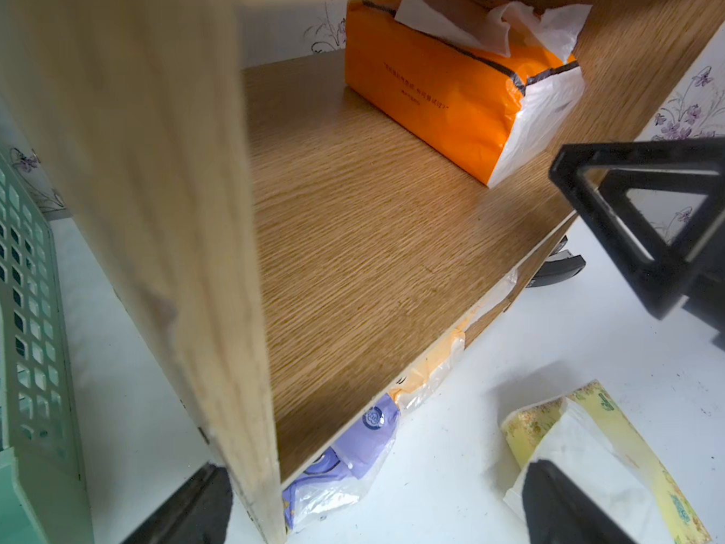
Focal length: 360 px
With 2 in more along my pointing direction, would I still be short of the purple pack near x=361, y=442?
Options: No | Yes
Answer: Yes
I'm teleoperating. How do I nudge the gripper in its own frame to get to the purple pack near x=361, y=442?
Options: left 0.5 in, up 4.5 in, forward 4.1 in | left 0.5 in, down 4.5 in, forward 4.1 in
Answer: left 0.5 in, down 4.5 in, forward 4.1 in
